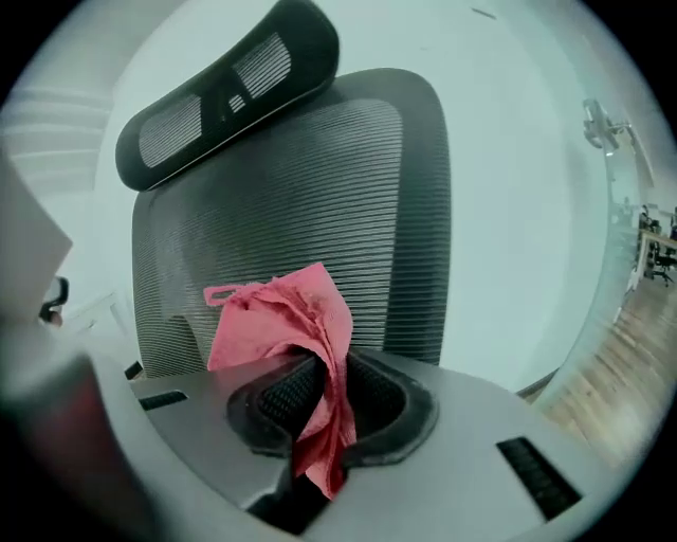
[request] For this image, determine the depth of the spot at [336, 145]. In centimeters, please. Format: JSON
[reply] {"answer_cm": 12.2}
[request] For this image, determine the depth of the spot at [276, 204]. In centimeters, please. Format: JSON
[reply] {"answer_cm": 13.7}
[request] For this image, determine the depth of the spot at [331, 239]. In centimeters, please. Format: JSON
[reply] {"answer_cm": 12.3}
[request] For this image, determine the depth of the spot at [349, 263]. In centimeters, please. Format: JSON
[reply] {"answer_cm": 11.9}
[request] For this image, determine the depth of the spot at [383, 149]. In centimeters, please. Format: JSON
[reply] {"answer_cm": 11.4}
